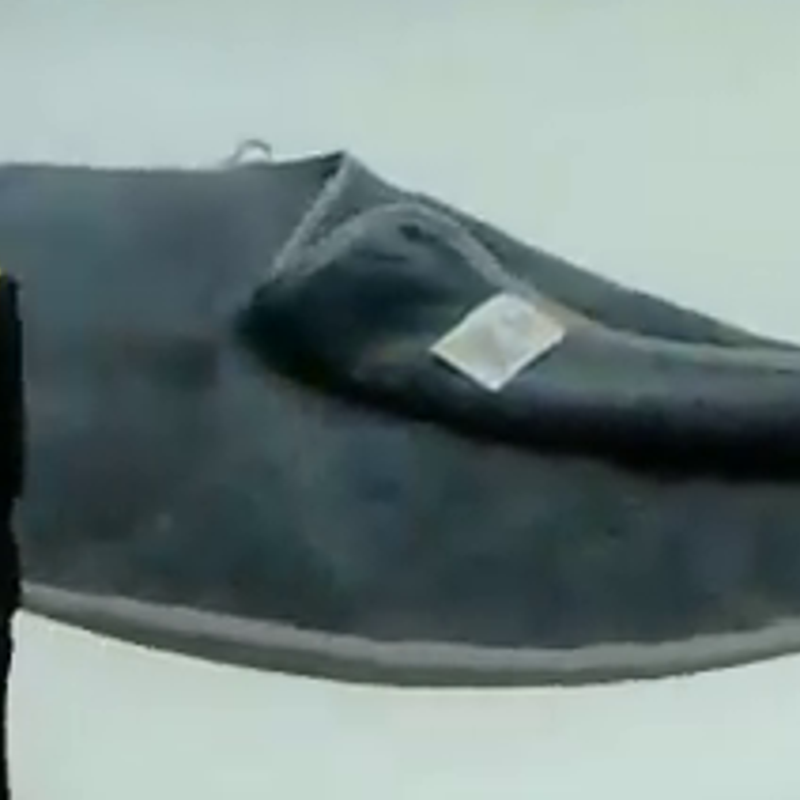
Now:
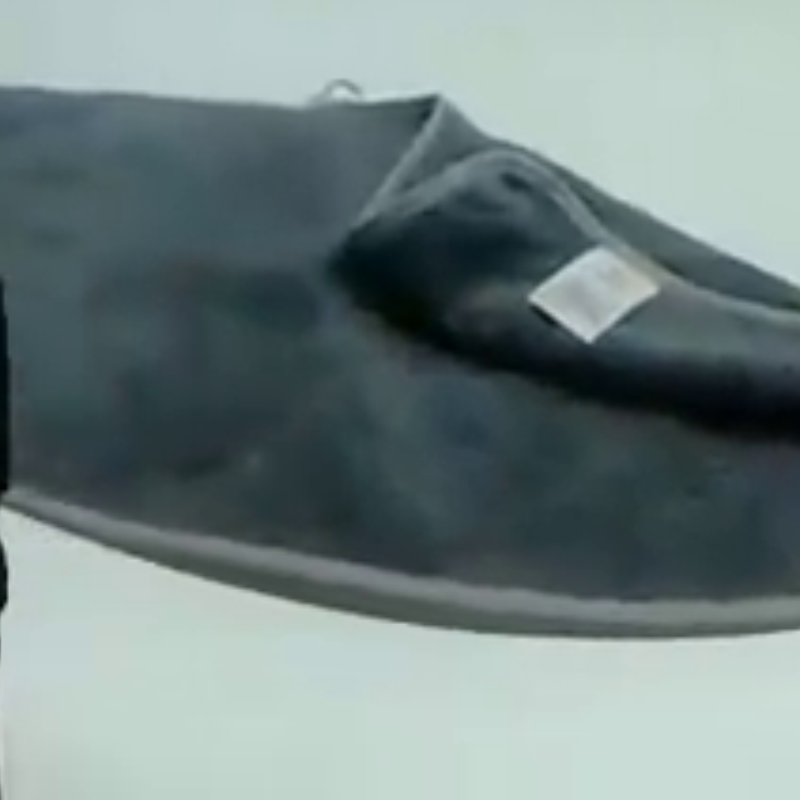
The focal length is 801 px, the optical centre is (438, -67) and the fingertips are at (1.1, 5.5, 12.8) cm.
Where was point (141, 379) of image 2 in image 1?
[56, 445]
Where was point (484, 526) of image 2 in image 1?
[394, 579]
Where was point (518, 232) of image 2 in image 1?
[419, 283]
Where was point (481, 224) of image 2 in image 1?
[380, 277]
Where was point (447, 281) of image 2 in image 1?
[350, 336]
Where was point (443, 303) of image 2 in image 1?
[348, 359]
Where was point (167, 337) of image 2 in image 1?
[81, 404]
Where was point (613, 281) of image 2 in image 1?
[520, 326]
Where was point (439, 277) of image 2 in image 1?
[342, 333]
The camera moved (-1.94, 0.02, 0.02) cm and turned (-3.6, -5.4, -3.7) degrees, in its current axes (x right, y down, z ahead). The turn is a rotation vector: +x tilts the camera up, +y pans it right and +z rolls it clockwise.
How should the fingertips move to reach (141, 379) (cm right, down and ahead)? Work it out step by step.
Match in image 1: (56, 445)
Lens distortion: too large to triangulate
Depth by eye: about 24.4 cm
Right of the camera: about -10.8 cm
Down from the camera: about 16.2 cm
From the fingertips = (right, down, depth) - fingertips = (-10.8, 16.2, 24.4) - (1.1, 5.5, 12.8) = (-11.9, 10.7, 11.6) cm
If I closed now, would that point be between the fingertips? no
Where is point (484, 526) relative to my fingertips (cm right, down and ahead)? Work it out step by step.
Match in image 1: (394, 579)
Lens distortion: too large to triangulate
Depth by eye: about 18.5 cm
Right of the camera: about 1.3 cm
Down from the camera: about 17.2 cm
From the fingertips = (right, down, depth) - fingertips = (1.3, 17.2, 18.5) - (1.1, 5.5, 12.8) = (0.2, 11.7, 5.7) cm
If I closed now, would that point be between the fingertips? no
